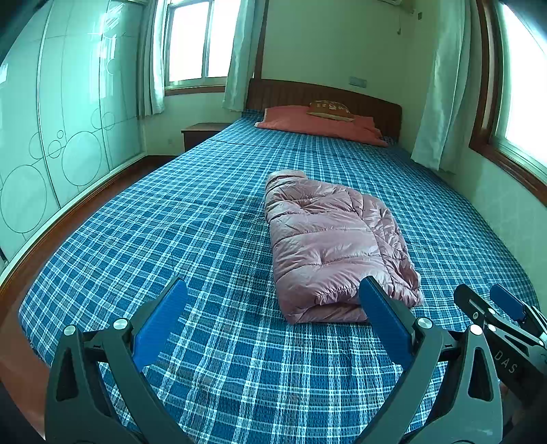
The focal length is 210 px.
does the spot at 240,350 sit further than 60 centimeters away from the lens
nope
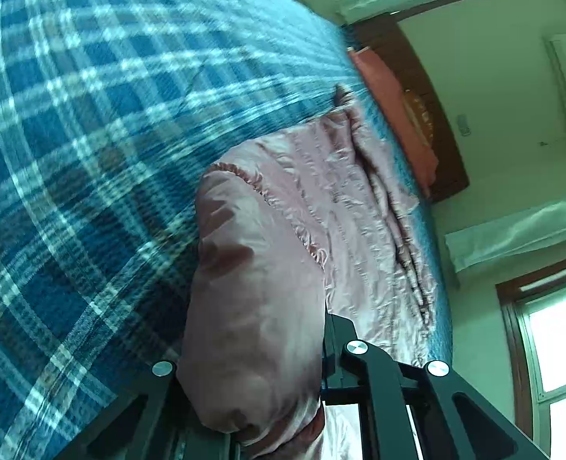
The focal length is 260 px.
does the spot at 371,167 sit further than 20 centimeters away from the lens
yep
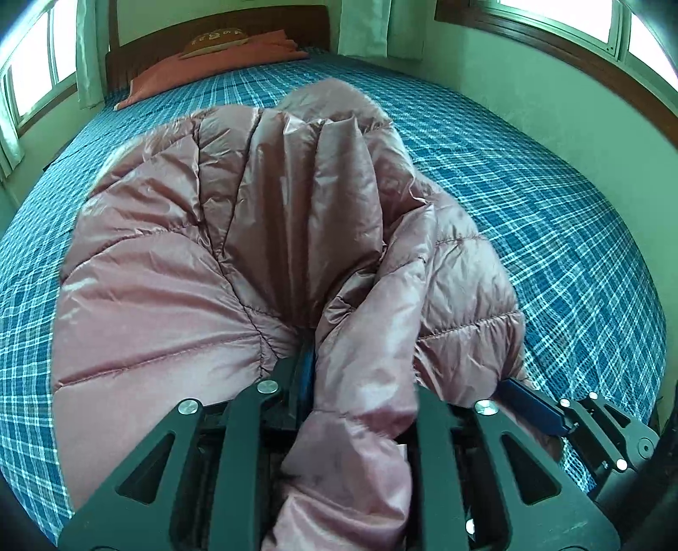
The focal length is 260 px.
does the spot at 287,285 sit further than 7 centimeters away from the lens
yep
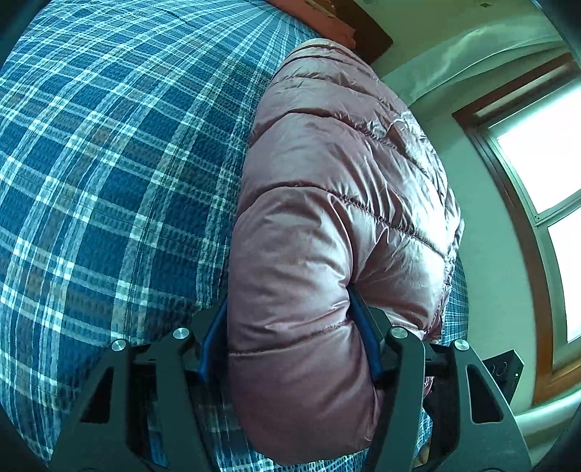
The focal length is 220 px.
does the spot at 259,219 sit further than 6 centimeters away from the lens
yep
